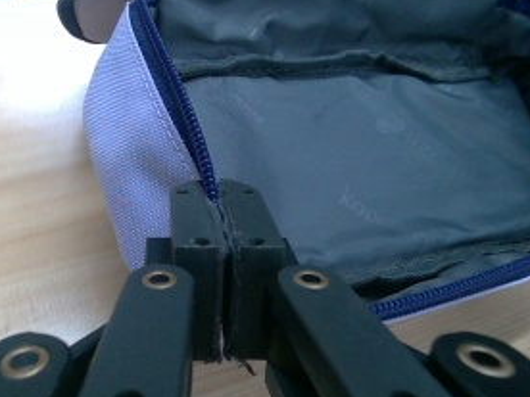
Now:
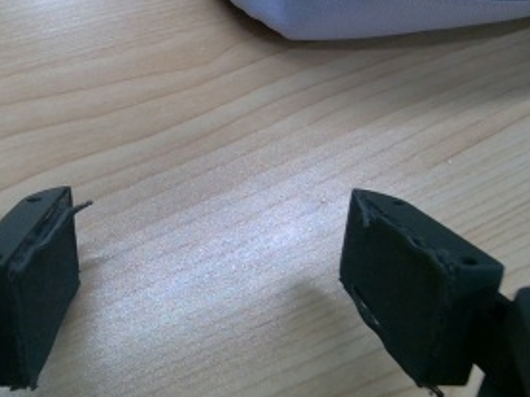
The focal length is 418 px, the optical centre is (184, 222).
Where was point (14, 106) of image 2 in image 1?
out of view
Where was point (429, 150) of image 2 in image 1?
out of view
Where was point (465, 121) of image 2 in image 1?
out of view
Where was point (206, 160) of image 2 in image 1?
out of view
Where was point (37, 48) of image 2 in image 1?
out of view
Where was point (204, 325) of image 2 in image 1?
out of view
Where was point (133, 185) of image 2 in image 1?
out of view
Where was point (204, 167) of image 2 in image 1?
out of view
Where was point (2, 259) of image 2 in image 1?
on the gripper
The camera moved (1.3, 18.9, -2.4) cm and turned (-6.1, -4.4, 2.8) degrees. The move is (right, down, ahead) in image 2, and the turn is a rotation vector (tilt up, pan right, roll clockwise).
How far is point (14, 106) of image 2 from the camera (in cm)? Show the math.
Same point in image 1: out of view, so can't triangulate
Depth by eye ≈ 13.2 cm
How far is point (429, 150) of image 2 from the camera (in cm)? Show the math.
Same point in image 1: out of view, so can't triangulate
Depth by eye ≈ 13.8 cm
